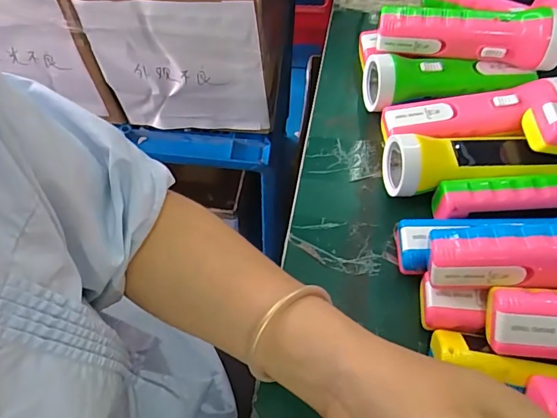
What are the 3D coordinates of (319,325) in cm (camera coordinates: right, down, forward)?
(2.1, 6.1, 22.9)

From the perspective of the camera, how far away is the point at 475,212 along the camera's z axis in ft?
1.142

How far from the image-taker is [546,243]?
28.3 centimetres

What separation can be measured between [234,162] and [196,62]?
15.2 cm

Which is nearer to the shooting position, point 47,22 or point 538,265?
point 538,265

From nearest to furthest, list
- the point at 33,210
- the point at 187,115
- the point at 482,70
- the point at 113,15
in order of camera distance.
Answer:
the point at 33,210 < the point at 482,70 < the point at 113,15 < the point at 187,115

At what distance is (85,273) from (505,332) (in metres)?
0.259

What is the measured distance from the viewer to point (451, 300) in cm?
31.9

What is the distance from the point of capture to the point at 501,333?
27.9cm

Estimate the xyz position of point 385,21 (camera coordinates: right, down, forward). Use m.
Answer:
(0.099, -0.173, 0.406)

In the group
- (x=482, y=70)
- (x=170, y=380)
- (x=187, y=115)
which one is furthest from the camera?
(x=187, y=115)

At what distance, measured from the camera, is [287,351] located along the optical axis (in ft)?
0.749

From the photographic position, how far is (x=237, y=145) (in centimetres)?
66.5

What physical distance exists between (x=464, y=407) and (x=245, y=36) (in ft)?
1.449

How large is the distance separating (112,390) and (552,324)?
10.50 inches

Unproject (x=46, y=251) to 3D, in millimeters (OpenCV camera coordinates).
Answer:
(-105, 19, 199)

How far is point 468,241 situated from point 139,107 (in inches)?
19.57

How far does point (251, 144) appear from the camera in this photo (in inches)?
26.07

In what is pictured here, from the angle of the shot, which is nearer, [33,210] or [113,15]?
[33,210]

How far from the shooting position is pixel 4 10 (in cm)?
50.1

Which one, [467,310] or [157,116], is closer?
[467,310]

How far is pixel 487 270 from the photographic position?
292mm

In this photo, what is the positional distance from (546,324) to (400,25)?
28.1 centimetres
